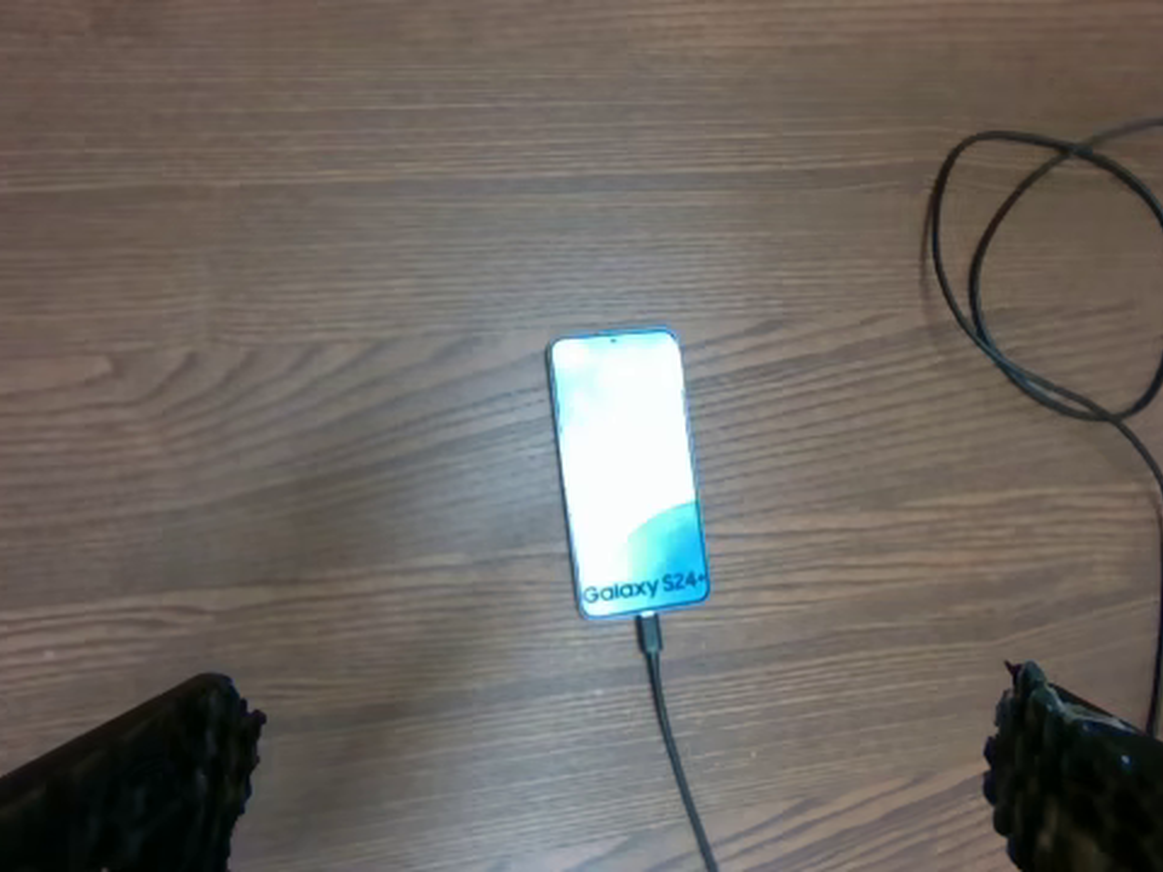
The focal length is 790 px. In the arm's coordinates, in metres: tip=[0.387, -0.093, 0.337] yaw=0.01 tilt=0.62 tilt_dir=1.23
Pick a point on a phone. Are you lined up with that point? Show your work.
Phone: at (619, 386)
Spot straight below the gripper: (471, 575)
Error right in the image ≈ 0.077 m
Error up in the image ≈ 0.106 m
Image right, in the arm's axes = (cos(yaw), sin(yaw)) = (cos(0.01), sin(0.01)) = (1.000, 0.010)
Image up, in the arm's axes = (-sin(yaw), cos(yaw)) = (-0.010, 1.000)
Move = error right · image right + error up · image up = 0.077 · (1.000, 0.010) + 0.106 · (-0.010, 1.000) = (0.076, 0.107) m
New position = tip + move = (0.387, -0.093) + (0.076, 0.107) = (0.463, 0.014) m
Distance to move = √(0.076² + 0.107²) = 0.131 m
Lined up (within 0.02 m)? 0.131 ≥ 0.02, so no
